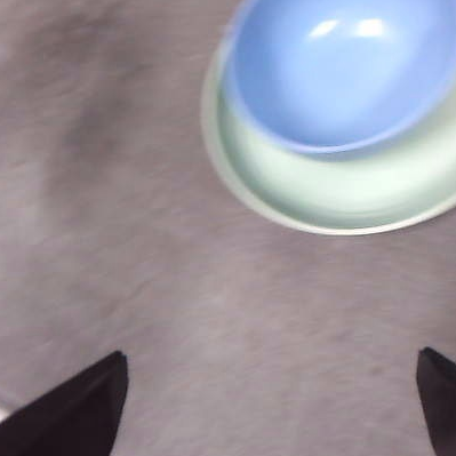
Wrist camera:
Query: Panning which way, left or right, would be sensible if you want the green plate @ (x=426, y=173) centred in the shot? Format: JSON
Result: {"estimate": "right"}
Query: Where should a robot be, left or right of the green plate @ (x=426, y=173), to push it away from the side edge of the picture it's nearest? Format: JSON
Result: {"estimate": "right"}
